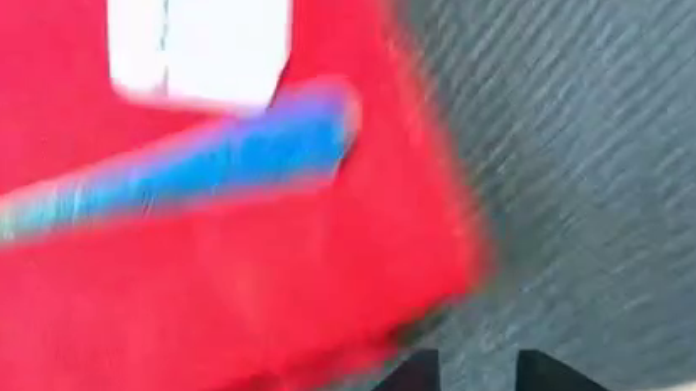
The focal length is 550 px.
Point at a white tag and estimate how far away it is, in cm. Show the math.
Location: (198, 32)
Opposite edges: (108, 40), (287, 40)
Span in pixels = 287 - 108 = 179 px
Actual span: about 4.2 cm
Distance = focal length * actual span / span in pixels = 550 * 4.2 / 179 = 12.9 cm
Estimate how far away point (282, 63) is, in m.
0.13
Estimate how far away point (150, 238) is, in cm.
13.0
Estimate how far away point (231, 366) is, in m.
0.13
